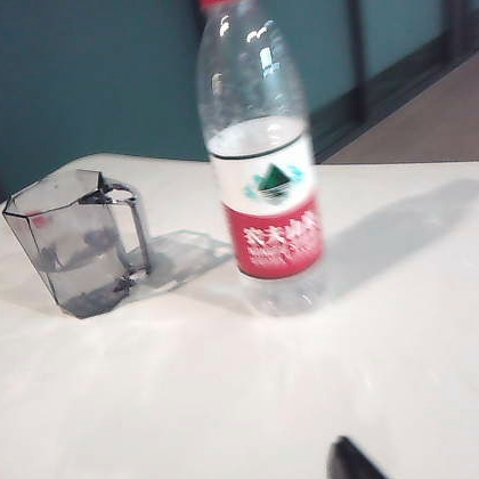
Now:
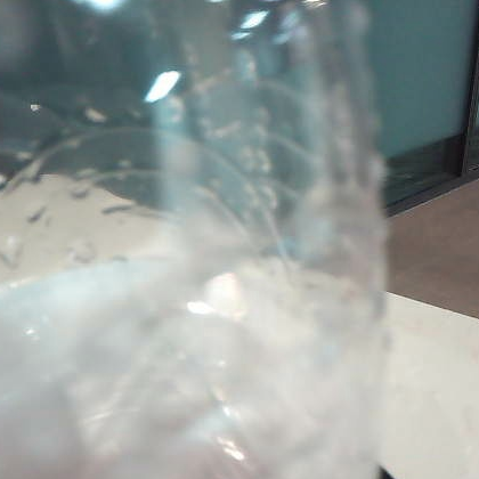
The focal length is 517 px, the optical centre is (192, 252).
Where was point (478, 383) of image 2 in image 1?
[360, 187]
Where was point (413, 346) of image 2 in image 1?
[331, 182]
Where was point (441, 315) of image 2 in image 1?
[342, 169]
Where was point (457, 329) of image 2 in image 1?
[350, 172]
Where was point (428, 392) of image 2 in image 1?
[339, 195]
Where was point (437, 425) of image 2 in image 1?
[344, 203]
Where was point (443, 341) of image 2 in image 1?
[344, 178]
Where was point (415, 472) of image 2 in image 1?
[338, 217]
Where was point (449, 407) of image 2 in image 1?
[349, 197]
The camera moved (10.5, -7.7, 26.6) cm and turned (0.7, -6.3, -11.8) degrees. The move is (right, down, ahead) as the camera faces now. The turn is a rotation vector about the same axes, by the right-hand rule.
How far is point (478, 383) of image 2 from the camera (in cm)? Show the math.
Same point in image 1: (360, 187)
Lens distortion: small
Without the rotation = (360, 187) rotated by (-0.7, 6.3, 11.8) degrees = (435, 234)
Disparity in y = 234 - 383 = -149 px
Pixels from centre = 234 - 252 = -18 px
Depth = (focal length · move down - pixels from centre · move ahead) / disparity = (517 · (-7.7) - (-18) · 26.6) / (-149) = (-3980.9 - (-478.8)) / (-149) = -3502.1 / (-149) = 23.5 cm
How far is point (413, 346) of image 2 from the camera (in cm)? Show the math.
Same point in image 1: (331, 182)
Lens distortion: small
Without the rotation = (331, 182) rotated by (-0.7, 6.3, 11.8) degrees = (405, 223)
Disparity in y = 223 - 346 = -123 px
Pixels from centre = 223 - 252 = -29 px
Depth = (focal length · move down - pixels from centre · move ahead) / disparity = (517 · (-7.7) - (-29) · 26.6) / (-123) = (-3980.9 - (-771.4)) / (-123) = -3209.5 / (-123) = 26.1 cm
